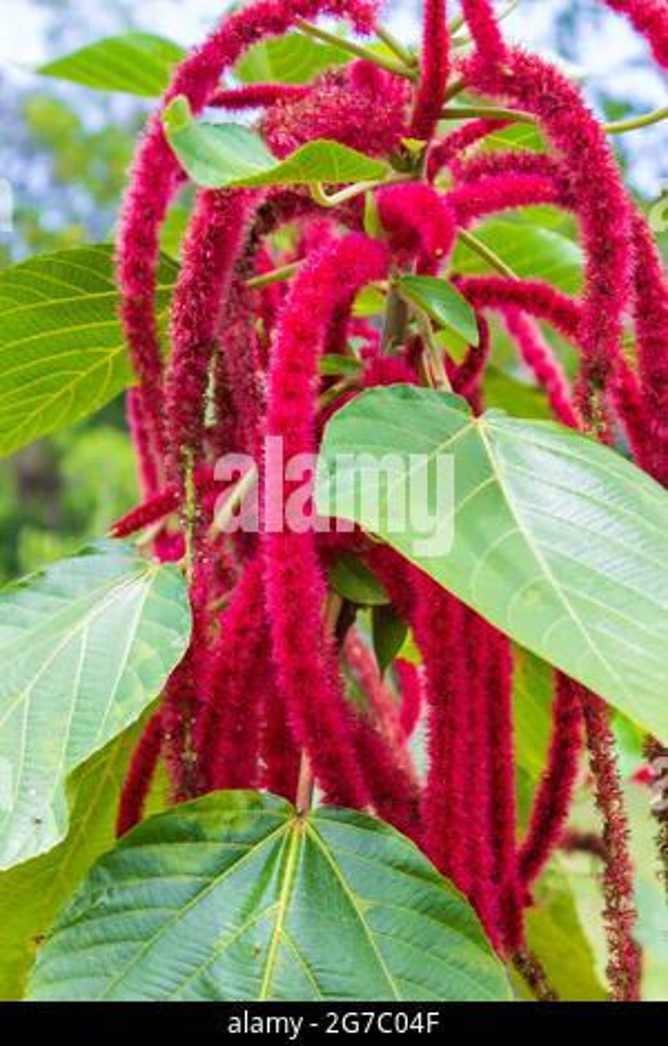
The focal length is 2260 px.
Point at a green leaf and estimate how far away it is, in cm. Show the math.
Pixel: (268, 913)
Endpoints: (67, 909), (477, 922)
Size in the image = √((477 − 67)² + (922 − 909)²) = 410 px
Actual size ≈ 14.2 cm
Distance = focal length × actual size / size in the image = 2260 × 14.2 / 410 = 78.3 cm
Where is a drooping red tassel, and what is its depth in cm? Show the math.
Pixel: (297, 546)
Endpoints: (310, 261), (328, 795)
Size in the image = √((328 − 310)² + (795 − 261)²) = 534 px
Actual size ≈ 18.5 cm
Distance = focal length × actual size / size in the image = 2260 × 18.5 / 534 = 78.3 cm
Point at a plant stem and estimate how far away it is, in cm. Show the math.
Pixel: (357, 50)
Endpoints: (295, 21), (415, 76)
Size in the image = √((415 − 295)² + (76 − 21)²) = 132 px
Actual size ≈ 5.3 cm
Distance = focal length × actual size / size in the image = 2260 × 5.3 / 132 = 90.7 cm
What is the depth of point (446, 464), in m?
0.769
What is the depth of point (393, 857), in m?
0.799
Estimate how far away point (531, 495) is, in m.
0.765
